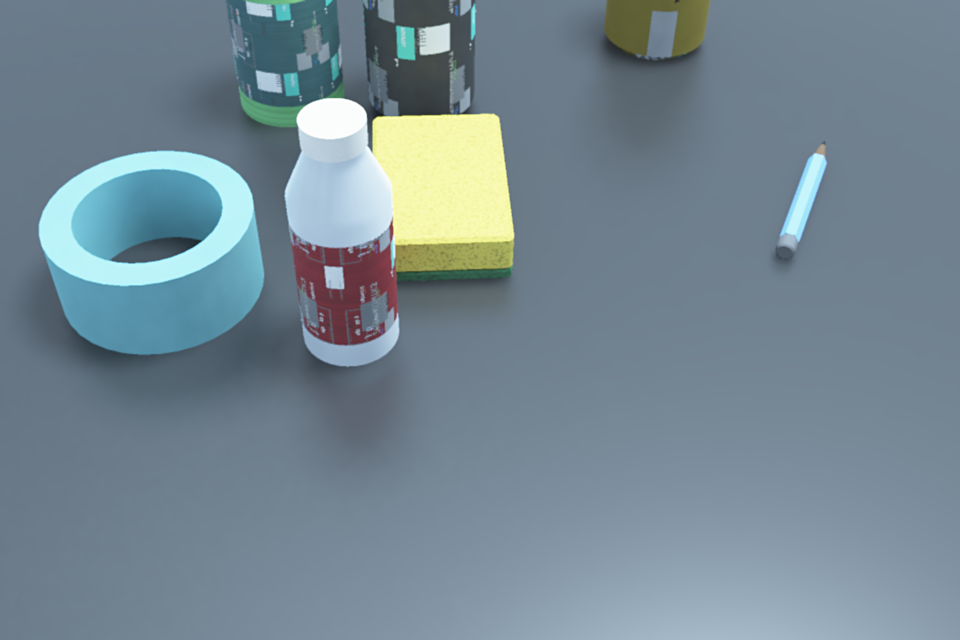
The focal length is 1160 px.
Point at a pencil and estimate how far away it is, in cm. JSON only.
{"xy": [801, 204], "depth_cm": 66.7}
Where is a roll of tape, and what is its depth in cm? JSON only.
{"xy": [163, 289], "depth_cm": 56.2}
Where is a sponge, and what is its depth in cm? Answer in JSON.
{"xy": [447, 196], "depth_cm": 63.7}
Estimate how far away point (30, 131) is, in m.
0.72
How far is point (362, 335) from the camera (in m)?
0.57
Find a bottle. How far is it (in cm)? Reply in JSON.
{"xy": [342, 237], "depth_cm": 52.6}
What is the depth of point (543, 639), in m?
0.48
